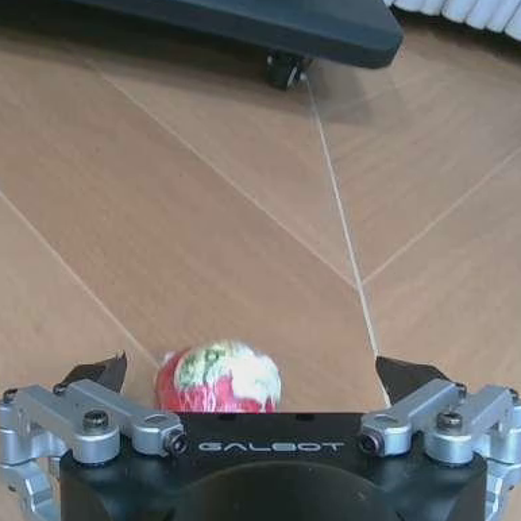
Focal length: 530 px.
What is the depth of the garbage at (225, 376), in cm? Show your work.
True size ≈ 5.2 cm
Edge pixels: (158, 376), (280, 376)
Apparent size = 280 - 158 = 122 px
Depth = focal length * true size / apparent size = 530 * 5.2 / 122 = 22.6 cm
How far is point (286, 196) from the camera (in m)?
0.391
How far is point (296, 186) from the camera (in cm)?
40.2
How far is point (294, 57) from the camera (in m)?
0.459
